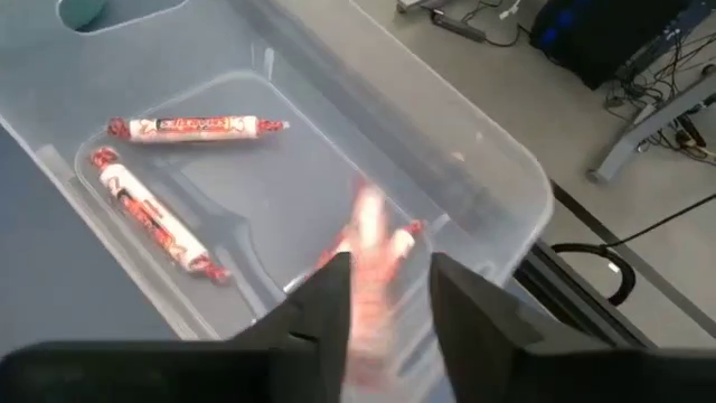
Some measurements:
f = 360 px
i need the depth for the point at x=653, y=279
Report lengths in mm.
1438 millimeters
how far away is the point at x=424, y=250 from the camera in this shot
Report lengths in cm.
20.1 centimeters
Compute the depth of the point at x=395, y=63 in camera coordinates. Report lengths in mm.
169 millimeters
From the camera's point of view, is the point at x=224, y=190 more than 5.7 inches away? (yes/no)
yes
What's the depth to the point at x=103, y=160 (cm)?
17.5 centimeters
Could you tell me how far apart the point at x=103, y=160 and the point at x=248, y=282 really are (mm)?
93 millimeters
